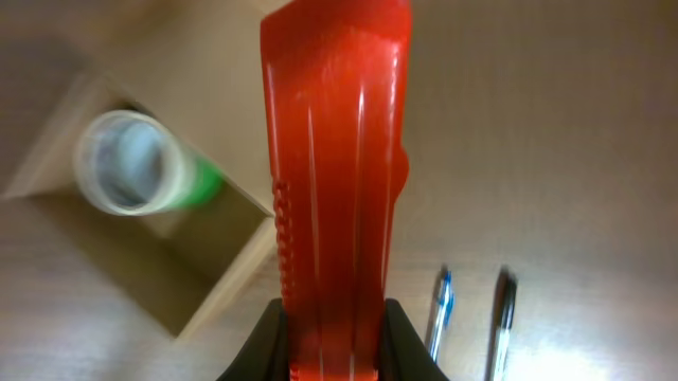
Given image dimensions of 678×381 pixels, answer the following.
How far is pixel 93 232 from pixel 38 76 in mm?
198

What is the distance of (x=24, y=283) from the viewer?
0.407 m

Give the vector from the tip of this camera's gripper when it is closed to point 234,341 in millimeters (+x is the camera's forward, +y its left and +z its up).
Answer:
(275, 109, -130)

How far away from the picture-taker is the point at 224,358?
37.3 centimetres

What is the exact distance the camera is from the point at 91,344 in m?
0.398

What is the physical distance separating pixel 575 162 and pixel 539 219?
0.060m

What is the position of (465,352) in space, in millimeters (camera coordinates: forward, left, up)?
(333, -126, -160)

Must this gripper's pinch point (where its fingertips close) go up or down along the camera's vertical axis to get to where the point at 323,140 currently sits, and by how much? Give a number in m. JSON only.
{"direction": "up", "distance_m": 0.044}

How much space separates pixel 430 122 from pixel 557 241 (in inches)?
6.31

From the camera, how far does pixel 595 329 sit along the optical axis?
313mm

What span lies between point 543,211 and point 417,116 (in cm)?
14.4

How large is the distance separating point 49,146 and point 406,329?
0.403m

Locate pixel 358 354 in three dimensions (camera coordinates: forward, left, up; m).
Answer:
(0.082, -0.005, -0.039)

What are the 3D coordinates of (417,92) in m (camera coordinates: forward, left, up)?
(0.324, -0.077, 0.091)

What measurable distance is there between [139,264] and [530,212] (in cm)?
38.5

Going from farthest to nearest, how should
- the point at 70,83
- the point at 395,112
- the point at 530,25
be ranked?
the point at 70,83 → the point at 530,25 → the point at 395,112

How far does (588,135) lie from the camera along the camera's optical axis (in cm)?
30.3

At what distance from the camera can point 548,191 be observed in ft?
1.023

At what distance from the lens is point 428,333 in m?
0.337

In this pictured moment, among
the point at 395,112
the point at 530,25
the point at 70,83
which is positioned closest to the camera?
the point at 395,112

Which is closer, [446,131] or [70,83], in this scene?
[446,131]

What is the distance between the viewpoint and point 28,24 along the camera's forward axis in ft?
1.255

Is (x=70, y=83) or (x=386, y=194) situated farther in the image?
(x=70, y=83)

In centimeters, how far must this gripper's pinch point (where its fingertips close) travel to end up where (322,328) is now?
1.6

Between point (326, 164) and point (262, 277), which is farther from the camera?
point (262, 277)

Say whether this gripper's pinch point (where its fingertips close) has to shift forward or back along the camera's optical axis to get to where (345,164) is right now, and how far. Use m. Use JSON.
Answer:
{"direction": "back", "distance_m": 0.030}

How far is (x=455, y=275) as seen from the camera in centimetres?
32.9
